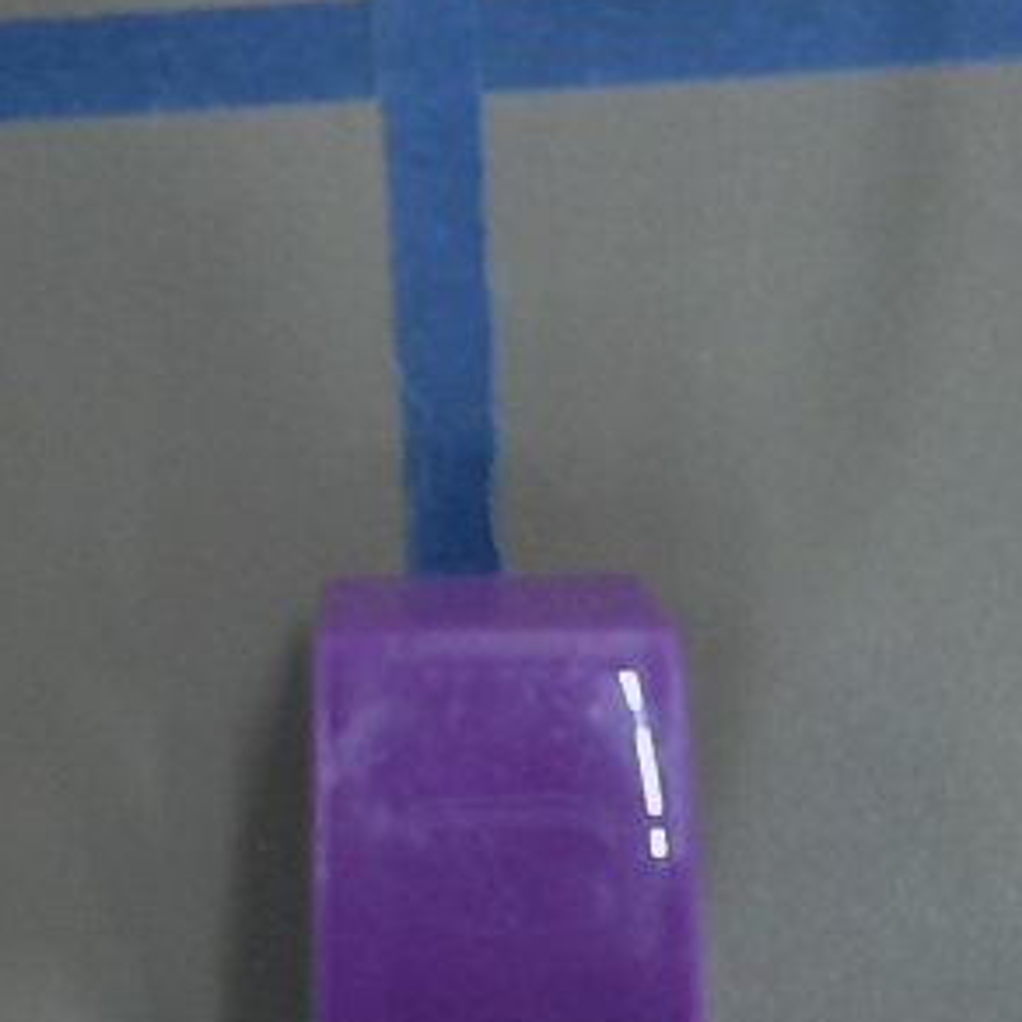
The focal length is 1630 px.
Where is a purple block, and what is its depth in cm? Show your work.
Location: (502, 757)
Endpoints: (316, 895), (694, 895)
Size in pixels = 694 - 316 = 378 px
Physical size: about 3.1 cm
Depth = focal length * physical size / size in pixels = 1630 * 3.1 / 378 = 13.4 cm
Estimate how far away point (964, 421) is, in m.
0.165
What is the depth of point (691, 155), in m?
0.163
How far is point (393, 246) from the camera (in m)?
0.165
